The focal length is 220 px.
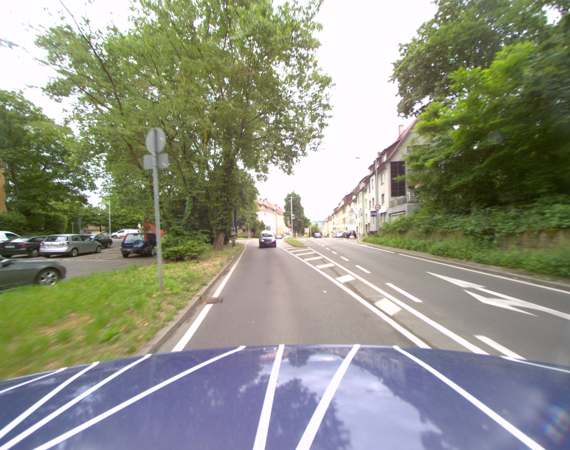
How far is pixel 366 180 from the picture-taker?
130 ft

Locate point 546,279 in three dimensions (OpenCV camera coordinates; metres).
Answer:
(7.20, 1.50, 6.19)

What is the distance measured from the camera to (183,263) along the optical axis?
9842 mm

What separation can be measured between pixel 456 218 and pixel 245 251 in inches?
589

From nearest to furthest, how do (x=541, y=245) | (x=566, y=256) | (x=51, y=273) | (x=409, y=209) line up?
(x=566, y=256), (x=51, y=273), (x=541, y=245), (x=409, y=209)

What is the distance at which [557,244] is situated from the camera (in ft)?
22.7

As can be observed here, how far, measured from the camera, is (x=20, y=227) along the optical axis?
22461mm

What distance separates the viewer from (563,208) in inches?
328

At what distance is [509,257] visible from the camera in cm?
753

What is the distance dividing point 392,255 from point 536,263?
253 inches

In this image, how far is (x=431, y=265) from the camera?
30.1 feet

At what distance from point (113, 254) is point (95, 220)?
36.8 m

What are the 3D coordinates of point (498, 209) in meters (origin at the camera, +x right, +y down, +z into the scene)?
(9.94, -0.68, 10.55)

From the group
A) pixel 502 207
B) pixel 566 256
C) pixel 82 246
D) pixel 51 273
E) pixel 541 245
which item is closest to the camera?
pixel 566 256

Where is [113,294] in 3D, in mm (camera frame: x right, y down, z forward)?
(-4026, 1632, 5084)

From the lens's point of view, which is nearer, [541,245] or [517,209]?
[541,245]

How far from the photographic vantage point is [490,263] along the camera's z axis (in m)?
7.85

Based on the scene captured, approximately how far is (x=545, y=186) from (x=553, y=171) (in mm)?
609

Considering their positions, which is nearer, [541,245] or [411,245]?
[541,245]

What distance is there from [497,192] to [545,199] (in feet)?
16.5

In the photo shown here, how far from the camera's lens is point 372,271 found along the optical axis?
8.34m

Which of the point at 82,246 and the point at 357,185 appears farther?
the point at 357,185

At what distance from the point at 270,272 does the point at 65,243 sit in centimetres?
1488
